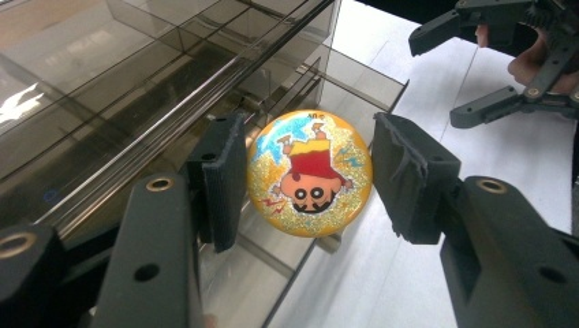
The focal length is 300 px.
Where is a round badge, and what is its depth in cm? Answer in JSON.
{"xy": [310, 161], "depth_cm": 9.4}
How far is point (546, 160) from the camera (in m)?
0.255
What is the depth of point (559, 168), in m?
0.251
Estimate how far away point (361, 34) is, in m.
0.348
